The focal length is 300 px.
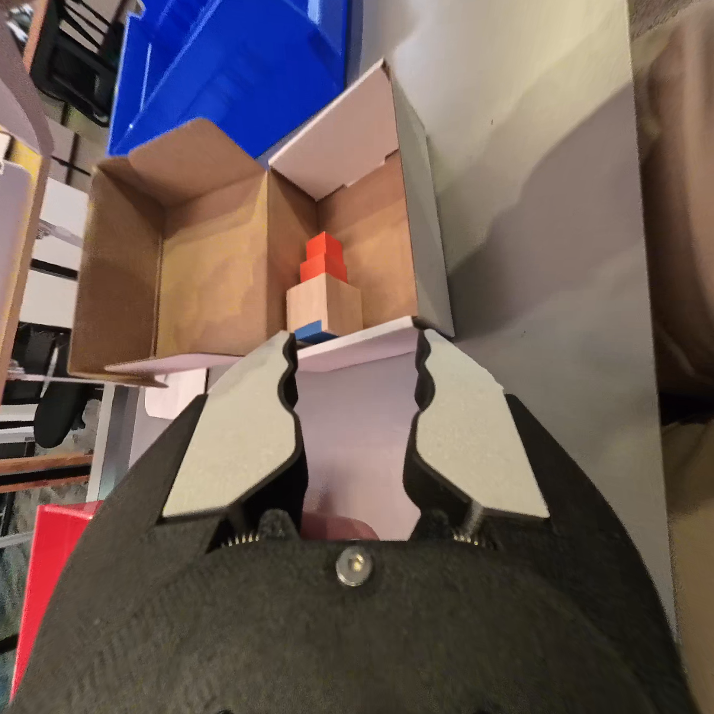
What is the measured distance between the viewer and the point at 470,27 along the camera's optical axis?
0.20m

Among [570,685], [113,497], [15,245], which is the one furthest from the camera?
[15,245]

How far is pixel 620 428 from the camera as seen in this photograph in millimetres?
129

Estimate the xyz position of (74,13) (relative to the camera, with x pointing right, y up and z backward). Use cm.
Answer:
(-209.2, 254.5, -222.2)

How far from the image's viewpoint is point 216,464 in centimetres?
6.9

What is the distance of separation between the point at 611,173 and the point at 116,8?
612.4 cm

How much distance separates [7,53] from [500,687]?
0.22 metres

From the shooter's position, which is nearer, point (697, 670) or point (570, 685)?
point (570, 685)

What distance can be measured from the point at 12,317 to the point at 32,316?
4482mm

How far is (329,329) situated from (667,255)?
0.18 m

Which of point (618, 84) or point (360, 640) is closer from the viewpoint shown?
point (360, 640)

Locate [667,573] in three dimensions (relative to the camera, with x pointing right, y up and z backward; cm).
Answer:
(11.9, -8.3, -11.5)

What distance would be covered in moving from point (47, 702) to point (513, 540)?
0.238 feet

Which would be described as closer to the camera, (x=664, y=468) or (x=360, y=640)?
(x=360, y=640)

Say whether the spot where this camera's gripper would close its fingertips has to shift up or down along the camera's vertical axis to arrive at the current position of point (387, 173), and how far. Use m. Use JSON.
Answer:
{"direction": "up", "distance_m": 0.126}

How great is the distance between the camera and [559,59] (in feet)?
0.53

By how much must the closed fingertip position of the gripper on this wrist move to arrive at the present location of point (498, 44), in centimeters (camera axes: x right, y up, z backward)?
(8.7, 18.2, -4.2)

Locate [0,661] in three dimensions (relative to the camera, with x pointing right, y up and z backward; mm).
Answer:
(-4290, -3659, -3601)

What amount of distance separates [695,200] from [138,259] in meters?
0.33

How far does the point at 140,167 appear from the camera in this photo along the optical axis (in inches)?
8.33

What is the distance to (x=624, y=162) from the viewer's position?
0.458 ft

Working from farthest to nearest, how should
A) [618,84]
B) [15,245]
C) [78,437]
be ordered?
[78,437], [15,245], [618,84]

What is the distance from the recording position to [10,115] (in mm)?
119

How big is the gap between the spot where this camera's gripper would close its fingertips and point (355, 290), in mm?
84

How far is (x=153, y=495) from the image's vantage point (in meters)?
0.06

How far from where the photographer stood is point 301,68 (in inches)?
9.60

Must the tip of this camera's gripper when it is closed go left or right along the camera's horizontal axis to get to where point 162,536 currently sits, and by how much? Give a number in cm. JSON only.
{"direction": "left", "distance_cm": 3.7}
